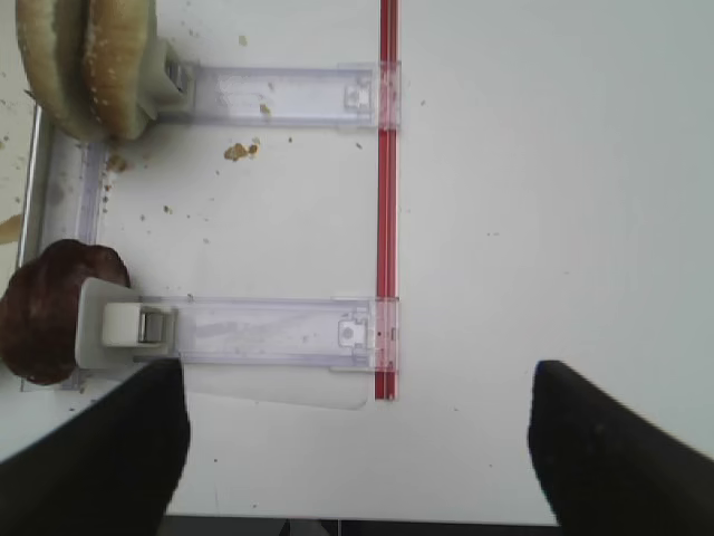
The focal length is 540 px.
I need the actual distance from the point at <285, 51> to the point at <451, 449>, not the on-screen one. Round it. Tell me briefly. 24 centimeters or so.
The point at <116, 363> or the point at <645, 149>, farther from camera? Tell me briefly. The point at <645, 149> is further away.
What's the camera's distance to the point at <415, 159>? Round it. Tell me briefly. About 31 centimeters from the camera.
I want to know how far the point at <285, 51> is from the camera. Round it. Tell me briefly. Estimated at 32 centimeters.
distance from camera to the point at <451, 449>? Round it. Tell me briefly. The depth is 28 centimeters.
